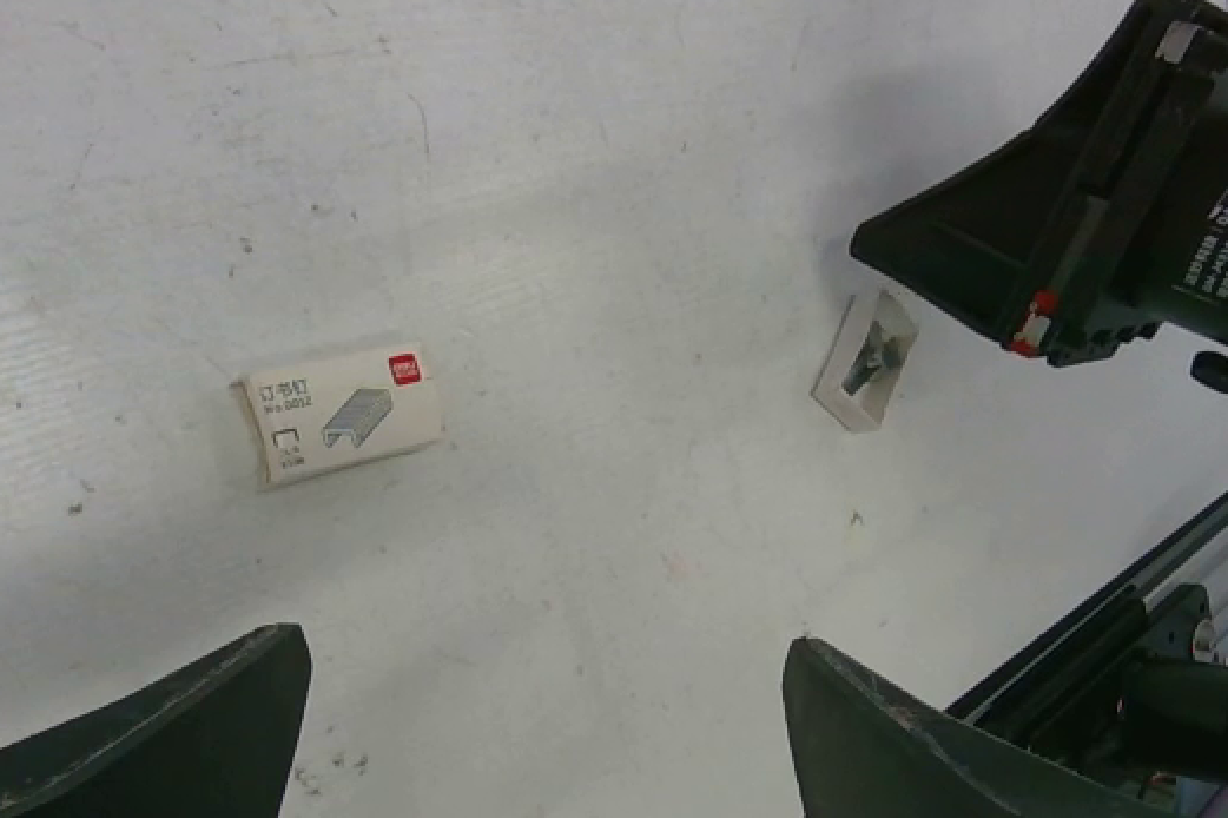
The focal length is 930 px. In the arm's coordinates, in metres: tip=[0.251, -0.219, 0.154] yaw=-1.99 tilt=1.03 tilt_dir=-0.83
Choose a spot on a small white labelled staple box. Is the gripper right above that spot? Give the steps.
Small white labelled staple box: pixel (333, 411)
Spot straight below the gripper: (292, 613)
Offset right in the picture ≈ 0.006 m
Offset up in the picture ≈ 0.056 m
Picture right, in the arm's axes = (cos(yaw), sin(yaw)) = (cos(-1.99), sin(-1.99)) = (-0.407, -0.913)
Picture up, in the arm's axes = (-sin(yaw), cos(yaw)) = (0.913, -0.407)
Move = offset right · picture right + offset up · picture up = 0.006 · (-0.407, -0.913) + 0.056 · (0.913, -0.407) = (0.049, -0.028) m
New position = tip + move = (0.251, -0.219) + (0.049, -0.028) = (0.300, -0.247) m
Distance to move = √(0.049² + (-0.028)²) = 0.056 m
Lined up (within 0.02 m)? 0.056 ≥ 0.02, so no
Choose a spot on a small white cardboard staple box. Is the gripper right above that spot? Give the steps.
Small white cardboard staple box: pixel (873, 345)
Spot straight below the gripper: (292, 613)
Offset right in the picture ≈ 0.244 m
Offset up in the picture ≈ 0.109 m
Picture right, in the arm's axes = (cos(yaw), sin(yaw)) = (cos(-1.99), sin(-1.99)) = (-0.407, -0.913)
Picture up, in the arm's axes = (-sin(yaw), cos(yaw)) = (0.913, -0.407)
Move = offset right · picture right + offset up · picture up = 0.244 · (-0.407, -0.913) + 0.109 · (0.913, -0.407) = (0.000, -0.267) m
New position = tip + move = (0.251, -0.219) + (0.000, -0.267) = (0.251, -0.486) m
Distance to move = √(0.000² + (-0.267)²) = 0.267 m
Lined up (within 0.02 m)? 0.267 ≥ 0.02, so no
